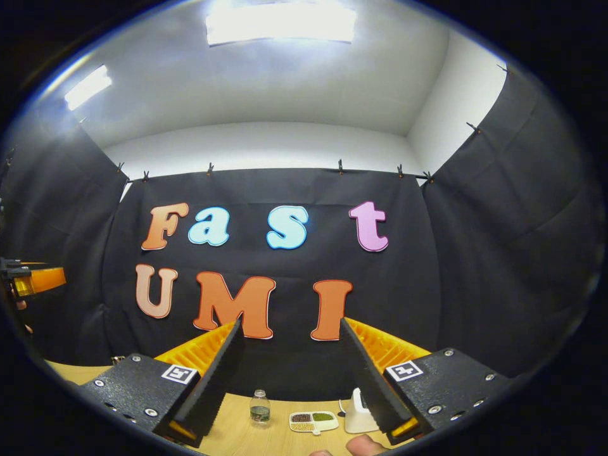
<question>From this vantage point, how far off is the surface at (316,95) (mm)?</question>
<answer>Roughly 1720 mm.</answer>
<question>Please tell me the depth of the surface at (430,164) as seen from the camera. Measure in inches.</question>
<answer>Roughly 67.8 in.</answer>
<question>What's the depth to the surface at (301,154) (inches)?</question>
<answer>Roughly 74.5 in.</answer>
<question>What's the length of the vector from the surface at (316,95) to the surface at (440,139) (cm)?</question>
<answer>Roughly 135.2 cm.</answer>
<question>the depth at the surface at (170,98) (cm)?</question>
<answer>Roughly 149.8 cm.</answer>
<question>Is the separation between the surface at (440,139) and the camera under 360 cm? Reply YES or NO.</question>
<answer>YES.</answer>
